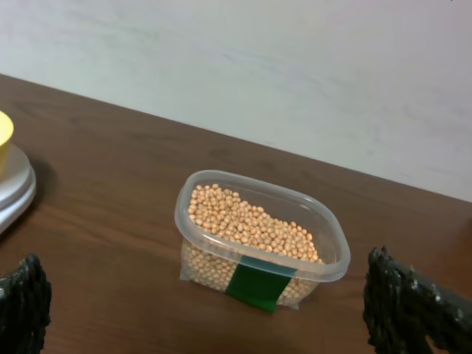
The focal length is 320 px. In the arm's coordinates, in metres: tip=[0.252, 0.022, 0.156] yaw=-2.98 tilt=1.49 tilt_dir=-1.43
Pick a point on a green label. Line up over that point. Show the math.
Green label: pixel (259, 283)
Spot straight below the gripper: below the image
Error right in the image ≈ 0.078 m
Error up in the image ≈ 0.129 m
Image right, in the arm's axes = (cos(yaw), sin(yaw)) = (cos(-2.98), sin(-2.98)) = (-0.987, -0.161)
Image up, in the arm's axes = (-sin(yaw), cos(yaw)) = (0.161, -0.987)
Move = error right × image right + error up × image up = 0.078 × (-0.987, -0.161) + 0.129 × (0.161, -0.987) = (-0.056, -0.140) m
Goal = tip + move = (0.252, 0.022) + (-0.056, -0.140) = (0.196, -0.118) m
Length of the move = √((-0.056)² + (-0.140)²) = 0.151 m
Lined up already (within 0.02 m)? 0.151 ≥ 0.02, so no
